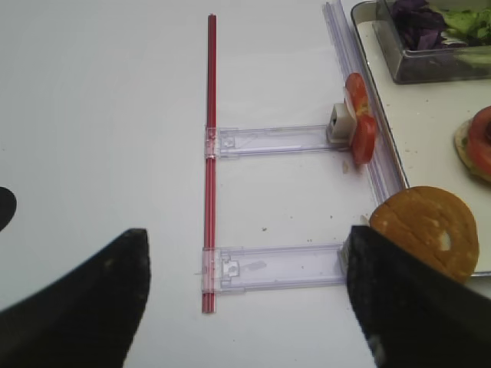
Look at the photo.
The forward distance from the fingertips along the tool axis to the tomato slice seen at x=478, y=145 is 24 cm.
In the left-right direction, the tomato slice seen at x=478, y=145 is displaced from the claw by 22 cm right.
